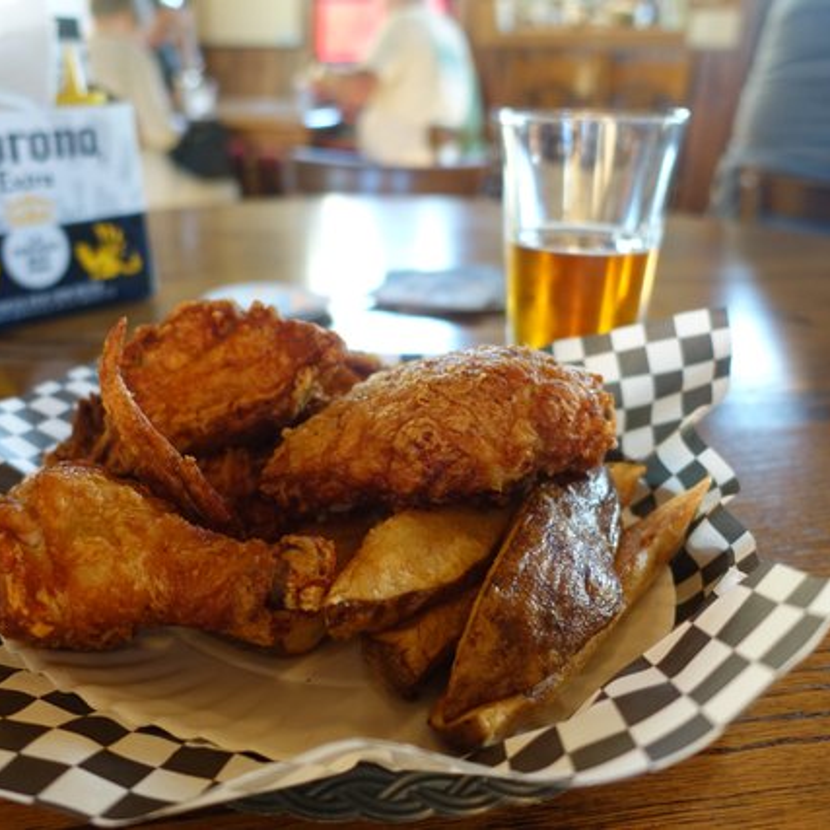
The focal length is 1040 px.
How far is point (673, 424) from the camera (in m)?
0.418
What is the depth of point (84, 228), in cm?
62.5
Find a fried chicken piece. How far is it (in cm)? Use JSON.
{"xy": [133, 568], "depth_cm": 32.1}
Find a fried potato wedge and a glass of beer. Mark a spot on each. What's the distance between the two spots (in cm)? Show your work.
Fried potato wedge: pixel (566, 665), depth ≈ 30.6 cm
Glass of beer: pixel (584, 216), depth ≈ 53.7 cm
Offset in the image plane ≈ 18.3 cm
Depth offset = 53.7 - 30.6 = 23.1 cm
Distance = √(offset in the image plane² + depth offset²) = √(18.3² + 23.1²) = 29.5 cm
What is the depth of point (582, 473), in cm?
34.6
